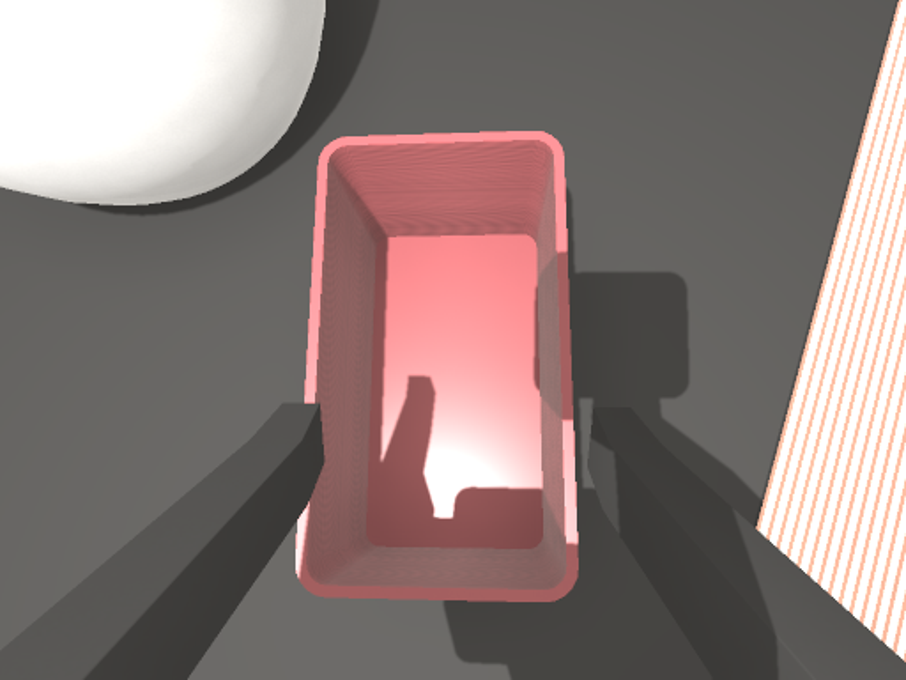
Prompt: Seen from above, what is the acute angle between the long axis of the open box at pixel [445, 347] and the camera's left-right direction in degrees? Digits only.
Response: 90

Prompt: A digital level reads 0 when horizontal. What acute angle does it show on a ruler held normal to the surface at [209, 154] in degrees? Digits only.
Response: 14

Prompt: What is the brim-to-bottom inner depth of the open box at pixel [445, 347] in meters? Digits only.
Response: 0.077

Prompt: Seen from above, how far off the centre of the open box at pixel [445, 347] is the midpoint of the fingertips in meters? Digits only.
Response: 0.028

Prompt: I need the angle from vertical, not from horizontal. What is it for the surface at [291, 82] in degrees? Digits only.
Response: 16

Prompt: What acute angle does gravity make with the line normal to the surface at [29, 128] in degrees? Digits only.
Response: 88

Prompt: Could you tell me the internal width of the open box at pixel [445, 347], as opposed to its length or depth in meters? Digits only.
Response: 0.070

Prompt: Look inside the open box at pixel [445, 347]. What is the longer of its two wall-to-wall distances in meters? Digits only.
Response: 0.130

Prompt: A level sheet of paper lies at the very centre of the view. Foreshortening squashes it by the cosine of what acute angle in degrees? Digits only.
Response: 12

